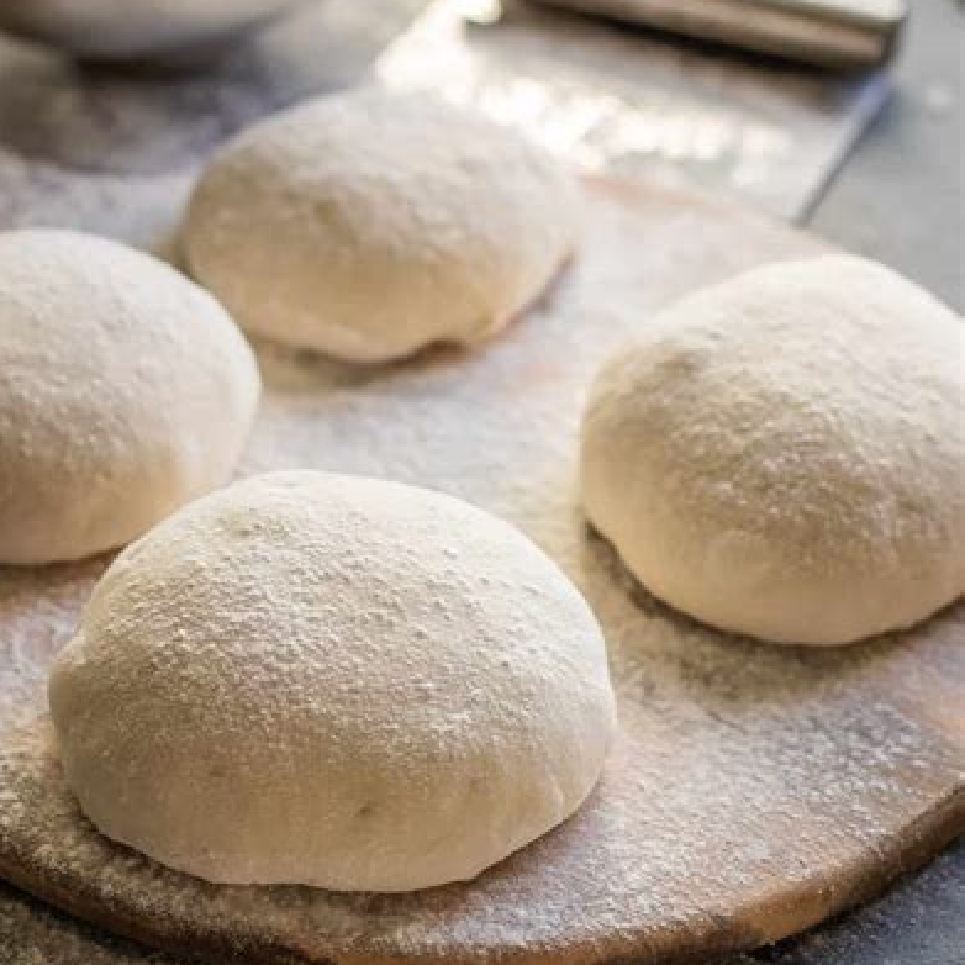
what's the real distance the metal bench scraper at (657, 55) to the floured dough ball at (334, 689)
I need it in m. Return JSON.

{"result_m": 0.311}

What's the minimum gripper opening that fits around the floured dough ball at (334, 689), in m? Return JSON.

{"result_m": 0.111}

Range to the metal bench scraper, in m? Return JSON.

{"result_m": 0.915}

